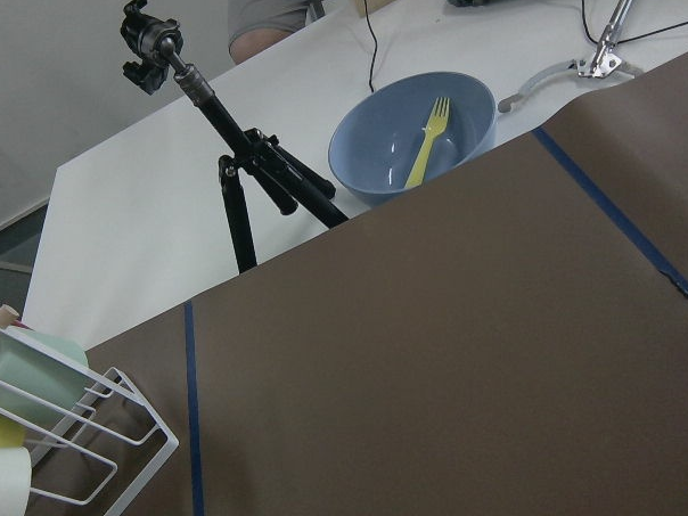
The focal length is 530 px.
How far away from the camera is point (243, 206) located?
1.888 ft

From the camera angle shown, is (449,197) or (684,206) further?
(449,197)

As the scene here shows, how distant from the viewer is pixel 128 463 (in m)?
0.47

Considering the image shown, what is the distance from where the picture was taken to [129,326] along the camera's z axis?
0.74 meters

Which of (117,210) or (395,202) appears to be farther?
(117,210)

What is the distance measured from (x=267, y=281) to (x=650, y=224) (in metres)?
0.34

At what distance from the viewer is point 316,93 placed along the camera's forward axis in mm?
900

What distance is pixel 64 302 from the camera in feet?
2.75

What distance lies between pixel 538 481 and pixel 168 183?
2.552 ft

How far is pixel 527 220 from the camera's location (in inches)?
17.91

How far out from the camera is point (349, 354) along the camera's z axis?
44.8 cm

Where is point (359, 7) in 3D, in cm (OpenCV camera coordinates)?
(2.8, -46.4, 98.5)

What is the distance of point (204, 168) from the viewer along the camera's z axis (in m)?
0.91

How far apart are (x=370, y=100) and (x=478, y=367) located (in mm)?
390

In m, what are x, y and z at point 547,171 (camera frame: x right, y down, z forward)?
(0.182, -0.077, 0.476)

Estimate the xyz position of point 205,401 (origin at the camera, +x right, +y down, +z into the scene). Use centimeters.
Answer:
(-12.6, 13.1, 48.0)

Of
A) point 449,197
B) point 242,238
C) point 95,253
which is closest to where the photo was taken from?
point 449,197

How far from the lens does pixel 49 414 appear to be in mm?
417

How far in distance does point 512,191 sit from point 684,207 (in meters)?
0.13

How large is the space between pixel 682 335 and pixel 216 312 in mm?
401

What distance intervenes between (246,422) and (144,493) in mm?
108

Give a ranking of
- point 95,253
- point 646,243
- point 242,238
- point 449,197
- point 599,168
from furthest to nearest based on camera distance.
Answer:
point 95,253 > point 242,238 > point 449,197 > point 599,168 > point 646,243

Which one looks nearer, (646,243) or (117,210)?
(646,243)
